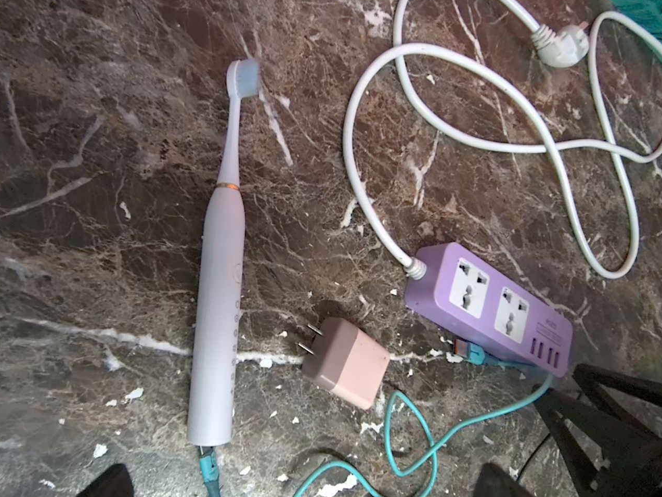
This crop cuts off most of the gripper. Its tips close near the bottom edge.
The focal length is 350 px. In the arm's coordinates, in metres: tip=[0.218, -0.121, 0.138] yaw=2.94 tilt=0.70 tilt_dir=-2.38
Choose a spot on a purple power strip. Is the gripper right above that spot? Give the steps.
Purple power strip: at (464, 295)
Where the gripper would land: (218, 399)
Gap right in the image ≈ 0.177 m
Gap up in the image ≈ 0.054 m
Image right, in the arm's axes = (cos(yaw), sin(yaw)) = (cos(2.94), sin(2.94)) = (-0.980, 0.200)
Image up, in the arm's axes = (-sin(yaw), cos(yaw)) = (-0.200, -0.980)
Move = gap right × image right + gap up × image up = 0.177 × (-0.980, 0.200) + 0.054 × (-0.200, -0.980) = (-0.184, -0.018) m
New position = tip + move = (0.218, -0.121) + (-0.184, -0.018) = (0.034, -0.139) m
Length of the move = √((-0.184)² + (-0.018)²) = 0.185 m
Lined up (within 0.02 m)? 0.185 ≥ 0.02, so no
